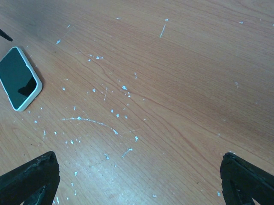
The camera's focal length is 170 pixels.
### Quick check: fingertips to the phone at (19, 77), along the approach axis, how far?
0.253 metres

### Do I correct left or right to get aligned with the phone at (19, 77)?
Left

